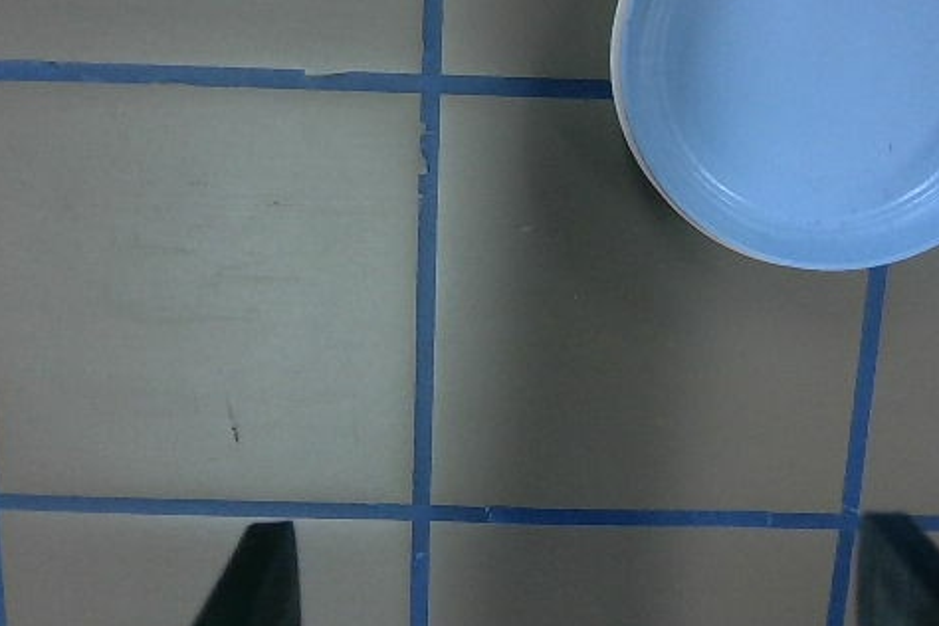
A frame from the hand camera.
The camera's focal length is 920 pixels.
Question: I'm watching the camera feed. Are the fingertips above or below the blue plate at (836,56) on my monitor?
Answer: below

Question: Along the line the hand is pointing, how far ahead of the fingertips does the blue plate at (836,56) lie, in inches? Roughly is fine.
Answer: 12 in

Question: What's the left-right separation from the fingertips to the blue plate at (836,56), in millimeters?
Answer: 154 mm right

